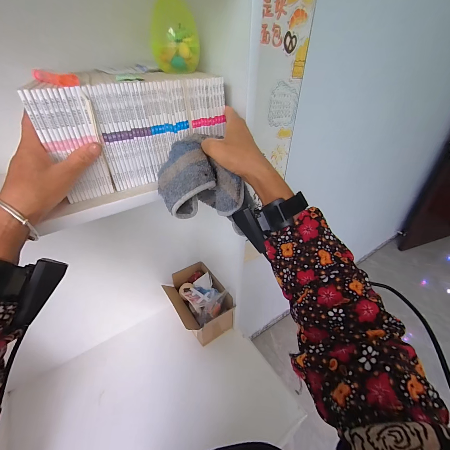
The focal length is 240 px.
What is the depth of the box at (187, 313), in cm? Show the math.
Endpoints: (180, 270), (222, 334)
True size ≈ 23.6 cm
Size in the image = √((222 − 180)² + (334 − 270)²) = 77 px
Depth = focal length × true size / size in the image = 240 × 23.6 / 77 = 73.6 cm
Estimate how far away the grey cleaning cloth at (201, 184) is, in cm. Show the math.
Endpoints: (172, 144), (244, 235)
True size ≈ 17.2 cm
Size in the image = √((244 − 172)² + (235 − 144)²) = 116 px
Depth = focal length × true size / size in the image = 240 × 17.2 / 116 = 35.6 cm
